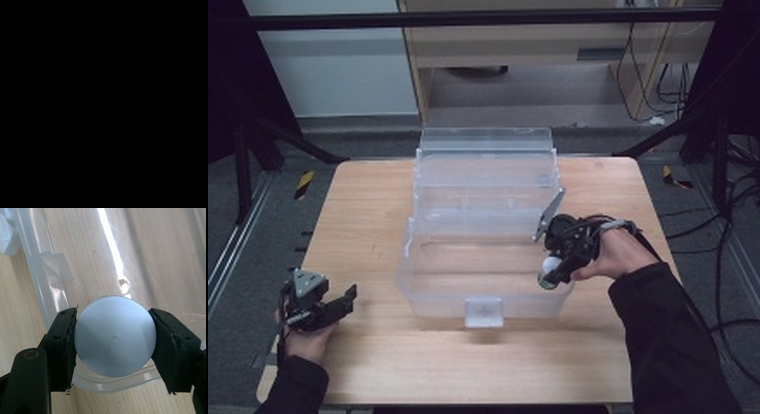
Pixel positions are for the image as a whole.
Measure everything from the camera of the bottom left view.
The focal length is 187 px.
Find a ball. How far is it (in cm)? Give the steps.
Location: (114, 336)
Edge pixels: (115, 296), (115, 377)
Size in the image = 377 - 296 = 81 px
True size ≈ 3.7 cm
Distance from the camera = focal length × true size / size in the image = 187 × 3.7 / 81 = 8.5 cm
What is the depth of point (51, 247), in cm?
22.2
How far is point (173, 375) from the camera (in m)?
0.073
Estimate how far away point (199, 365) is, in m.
0.069
